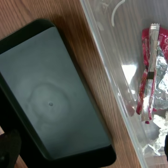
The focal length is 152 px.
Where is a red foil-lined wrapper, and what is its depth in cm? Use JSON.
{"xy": [151, 70], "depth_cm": 19.2}
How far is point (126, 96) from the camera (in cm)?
27.1
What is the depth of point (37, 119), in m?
0.32
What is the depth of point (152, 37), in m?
0.19
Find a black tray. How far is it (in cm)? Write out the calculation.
Pixel: (46, 97)
Endpoints: (4, 131), (86, 84)
Apparent size = √((86 − 4)² + (131 − 84)²) = 95 px
Actual size ≈ 18.3 cm
Distance = focal length × actual size / apparent size = 152 × 18.3 / 95 = 29.3 cm
